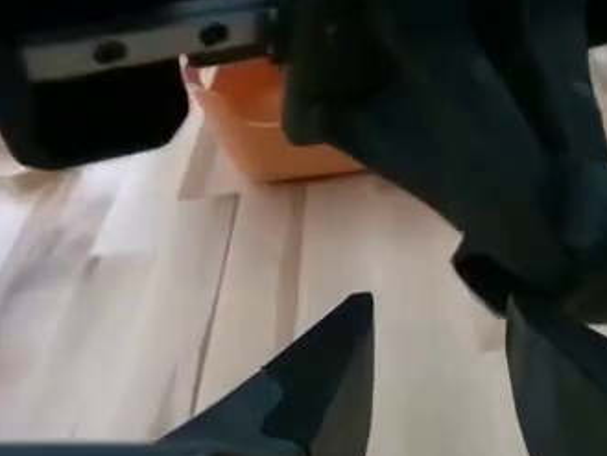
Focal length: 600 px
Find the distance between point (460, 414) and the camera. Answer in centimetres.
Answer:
24.7 centimetres, roughly.
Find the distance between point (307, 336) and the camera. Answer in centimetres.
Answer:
8.7 centimetres, roughly.
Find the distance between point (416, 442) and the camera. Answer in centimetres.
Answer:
24.3 centimetres, roughly.
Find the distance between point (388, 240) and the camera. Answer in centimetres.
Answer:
33.3 centimetres, roughly.
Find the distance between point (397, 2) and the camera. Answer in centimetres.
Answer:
10.5 centimetres, roughly.
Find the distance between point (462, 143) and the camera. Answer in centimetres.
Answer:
10.9 centimetres, roughly.
